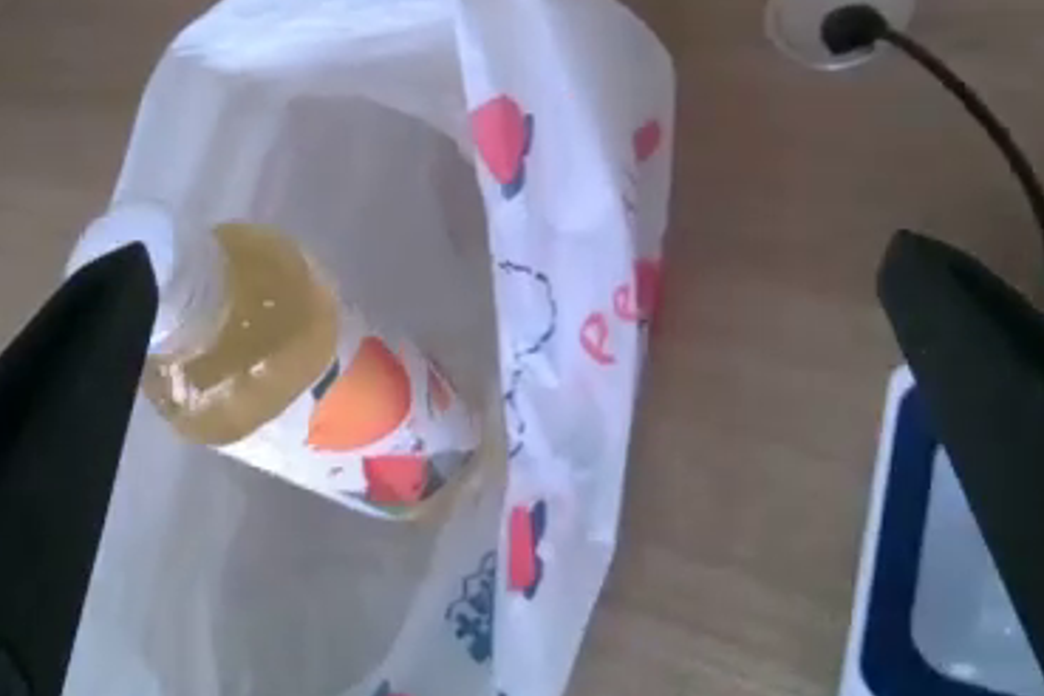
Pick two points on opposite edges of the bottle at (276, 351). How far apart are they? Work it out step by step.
Physical size: about 6.0 cm
Opposite edges: (201, 443), (332, 284)
Apparent size = sqrt((332 - 201)^2 + (443 - 284)^2) = 206 px
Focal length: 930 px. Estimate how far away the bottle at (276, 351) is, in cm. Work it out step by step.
Distance = focal length * physical size / apparent size = 930 * 6.0 / 206 = 27.1 cm
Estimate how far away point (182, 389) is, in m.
0.256
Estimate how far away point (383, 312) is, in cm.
41.6
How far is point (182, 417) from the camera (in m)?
0.264
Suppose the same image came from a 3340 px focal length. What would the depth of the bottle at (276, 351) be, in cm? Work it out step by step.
Distance = focal length * physical size / apparent size = 3340 * 6.0 / 206 = 97.3 cm
